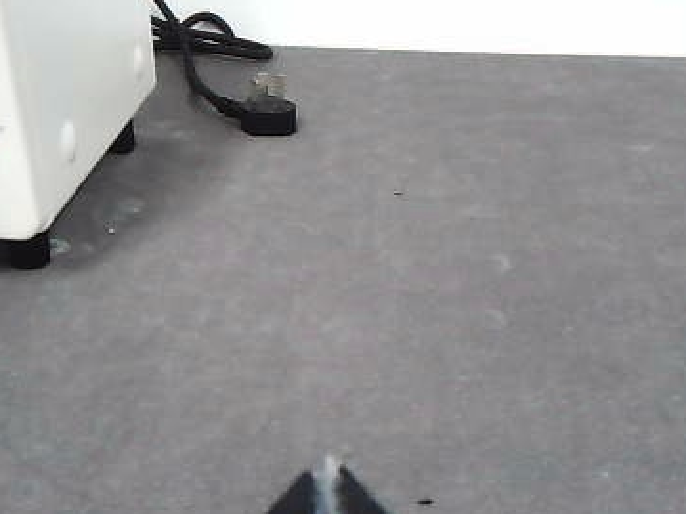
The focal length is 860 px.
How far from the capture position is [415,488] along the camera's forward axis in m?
0.292

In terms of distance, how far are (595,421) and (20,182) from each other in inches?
9.94

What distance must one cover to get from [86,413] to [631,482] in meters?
0.199

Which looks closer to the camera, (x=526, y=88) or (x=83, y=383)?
(x=83, y=383)

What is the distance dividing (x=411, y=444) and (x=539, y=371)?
73mm

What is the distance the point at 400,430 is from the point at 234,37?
18.68 inches

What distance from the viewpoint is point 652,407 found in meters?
0.335

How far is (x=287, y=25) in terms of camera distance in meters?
0.728

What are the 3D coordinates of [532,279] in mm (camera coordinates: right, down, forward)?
(91, 11, 416)

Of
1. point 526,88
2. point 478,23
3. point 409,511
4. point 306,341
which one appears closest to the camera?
point 409,511

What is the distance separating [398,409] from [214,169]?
0.238 m

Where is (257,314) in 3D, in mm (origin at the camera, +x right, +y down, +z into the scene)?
(-38, 26, 381)

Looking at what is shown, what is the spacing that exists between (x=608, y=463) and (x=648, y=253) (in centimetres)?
16.7

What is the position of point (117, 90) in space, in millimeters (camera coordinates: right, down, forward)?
(-120, -88, 466)

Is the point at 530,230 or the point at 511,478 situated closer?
the point at 511,478

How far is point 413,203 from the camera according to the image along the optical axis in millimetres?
486

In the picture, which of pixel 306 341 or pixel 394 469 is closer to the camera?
pixel 394 469

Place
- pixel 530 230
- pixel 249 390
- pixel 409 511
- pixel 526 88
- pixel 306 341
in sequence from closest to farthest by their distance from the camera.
pixel 409 511, pixel 249 390, pixel 306 341, pixel 530 230, pixel 526 88

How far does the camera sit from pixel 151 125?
0.572 metres

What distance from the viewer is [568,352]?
1.198 feet

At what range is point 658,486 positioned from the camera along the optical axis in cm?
29.7

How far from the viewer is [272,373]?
34.4 cm

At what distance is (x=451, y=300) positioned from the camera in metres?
0.397
